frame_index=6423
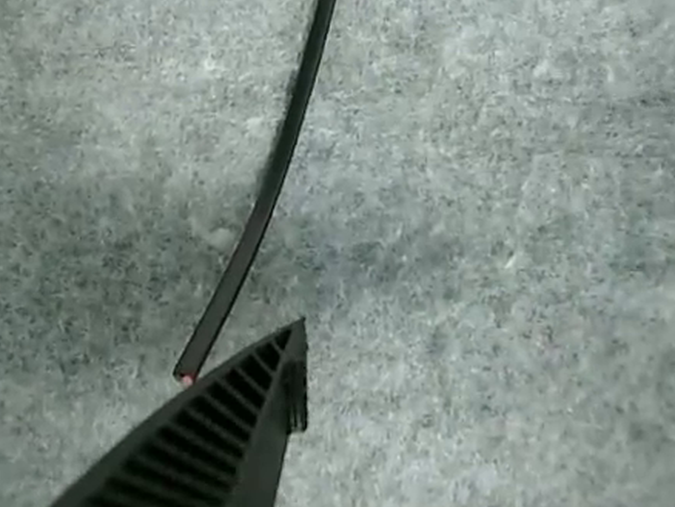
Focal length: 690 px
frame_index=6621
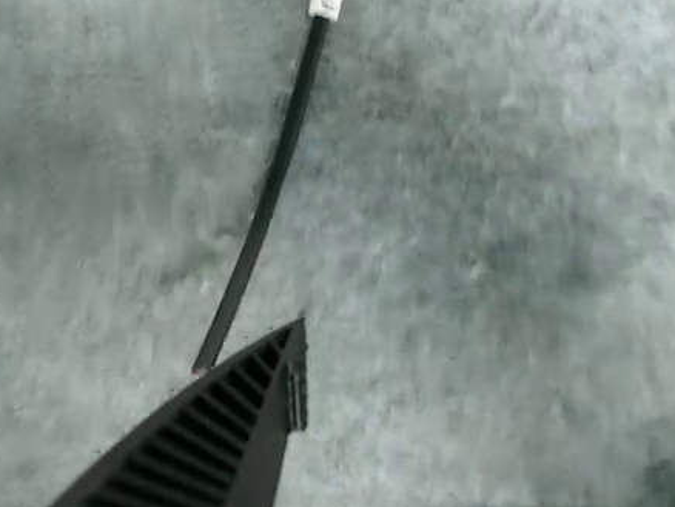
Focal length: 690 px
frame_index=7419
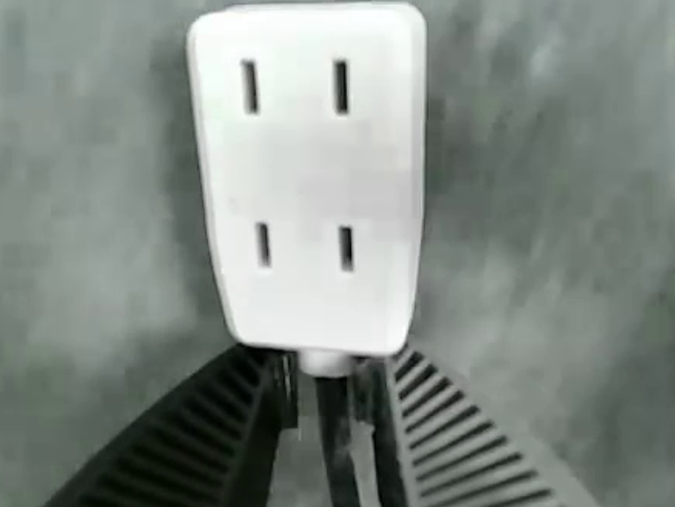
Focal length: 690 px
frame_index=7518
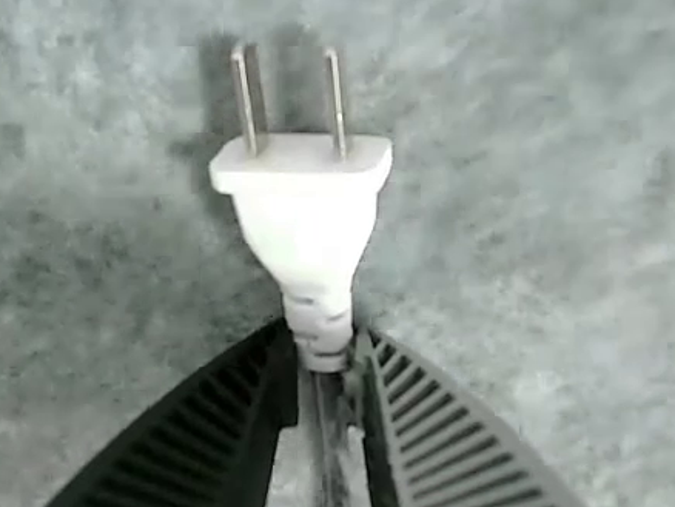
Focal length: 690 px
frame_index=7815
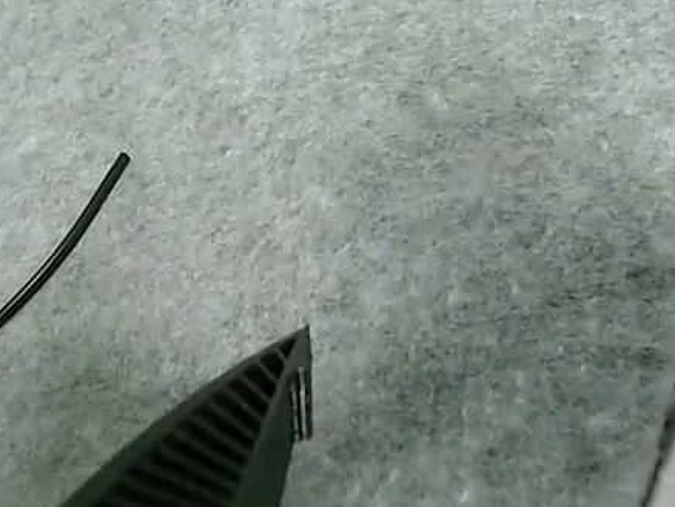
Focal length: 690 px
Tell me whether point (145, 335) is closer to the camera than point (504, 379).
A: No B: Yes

A

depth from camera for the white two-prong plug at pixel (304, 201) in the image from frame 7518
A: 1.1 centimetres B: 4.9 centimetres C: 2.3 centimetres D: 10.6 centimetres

D

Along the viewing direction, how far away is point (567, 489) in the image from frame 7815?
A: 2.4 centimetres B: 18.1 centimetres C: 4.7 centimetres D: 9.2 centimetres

B

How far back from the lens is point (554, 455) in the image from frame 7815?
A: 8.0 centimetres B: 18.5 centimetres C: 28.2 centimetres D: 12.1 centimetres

B

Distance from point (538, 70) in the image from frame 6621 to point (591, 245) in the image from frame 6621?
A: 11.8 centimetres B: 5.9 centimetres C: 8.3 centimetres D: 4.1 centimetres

B

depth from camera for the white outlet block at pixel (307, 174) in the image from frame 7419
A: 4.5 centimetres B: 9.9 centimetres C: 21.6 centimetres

B

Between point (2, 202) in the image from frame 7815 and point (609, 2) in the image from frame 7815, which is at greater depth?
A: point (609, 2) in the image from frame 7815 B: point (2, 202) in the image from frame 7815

B

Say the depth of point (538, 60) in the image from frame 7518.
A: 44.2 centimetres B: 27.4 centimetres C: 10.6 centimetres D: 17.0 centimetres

C

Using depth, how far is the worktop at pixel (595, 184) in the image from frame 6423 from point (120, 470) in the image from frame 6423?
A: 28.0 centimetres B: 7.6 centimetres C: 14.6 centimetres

C

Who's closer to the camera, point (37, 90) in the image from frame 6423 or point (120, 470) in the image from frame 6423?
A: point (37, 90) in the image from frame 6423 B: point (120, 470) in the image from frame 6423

B

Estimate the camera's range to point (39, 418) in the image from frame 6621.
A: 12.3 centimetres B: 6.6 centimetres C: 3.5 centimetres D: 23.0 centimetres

D

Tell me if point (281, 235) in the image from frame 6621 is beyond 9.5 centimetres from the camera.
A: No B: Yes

B

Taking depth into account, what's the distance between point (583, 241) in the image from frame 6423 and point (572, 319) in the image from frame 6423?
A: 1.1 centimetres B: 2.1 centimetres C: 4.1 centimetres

B

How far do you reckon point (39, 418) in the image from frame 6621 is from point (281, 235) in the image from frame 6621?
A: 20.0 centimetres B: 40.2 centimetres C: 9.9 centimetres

C

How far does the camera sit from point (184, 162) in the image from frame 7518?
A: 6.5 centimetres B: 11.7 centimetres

B

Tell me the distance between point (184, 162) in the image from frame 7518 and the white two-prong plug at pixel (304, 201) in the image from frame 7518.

2.5 centimetres

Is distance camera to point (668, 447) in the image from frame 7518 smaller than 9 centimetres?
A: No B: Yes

A

